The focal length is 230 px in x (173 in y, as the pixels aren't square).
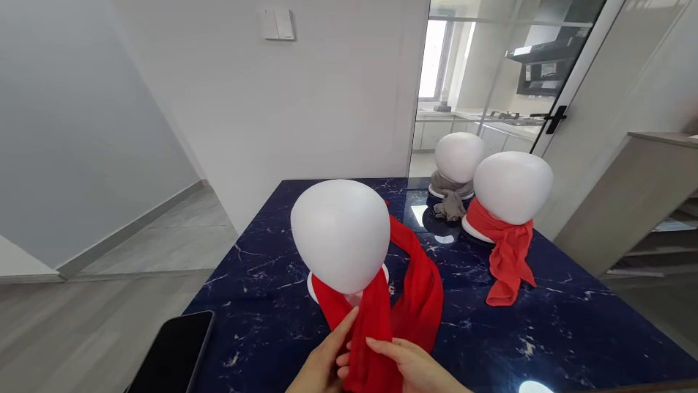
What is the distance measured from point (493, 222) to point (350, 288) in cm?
39.0

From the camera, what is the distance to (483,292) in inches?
17.14

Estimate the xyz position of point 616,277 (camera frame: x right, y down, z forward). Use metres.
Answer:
(1.445, 0.587, 1.096)

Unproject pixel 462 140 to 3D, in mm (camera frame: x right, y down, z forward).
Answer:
(350, -228, 643)

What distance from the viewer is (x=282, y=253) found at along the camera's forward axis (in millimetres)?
588

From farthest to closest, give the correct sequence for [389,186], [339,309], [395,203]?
1. [389,186]
2. [395,203]
3. [339,309]

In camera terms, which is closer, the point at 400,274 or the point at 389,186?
the point at 400,274

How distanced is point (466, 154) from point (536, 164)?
226mm

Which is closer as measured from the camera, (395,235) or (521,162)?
(521,162)

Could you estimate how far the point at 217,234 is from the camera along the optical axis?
1.928 m

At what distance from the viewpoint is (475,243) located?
56.0 cm

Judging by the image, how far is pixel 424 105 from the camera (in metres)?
2.874

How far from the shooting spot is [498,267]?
1.559 feet

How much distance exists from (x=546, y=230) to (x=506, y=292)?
1228 millimetres

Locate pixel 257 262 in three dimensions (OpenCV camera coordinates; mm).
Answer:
(-204, 197, 567)

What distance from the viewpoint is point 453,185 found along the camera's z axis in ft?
2.352

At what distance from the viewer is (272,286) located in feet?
1.657

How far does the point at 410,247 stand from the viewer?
54.4 centimetres

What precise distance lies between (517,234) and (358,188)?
401 mm

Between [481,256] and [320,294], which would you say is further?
[481,256]

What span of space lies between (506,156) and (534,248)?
0.319 metres

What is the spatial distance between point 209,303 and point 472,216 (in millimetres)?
623

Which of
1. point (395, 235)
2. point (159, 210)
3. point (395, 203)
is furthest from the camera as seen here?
point (159, 210)
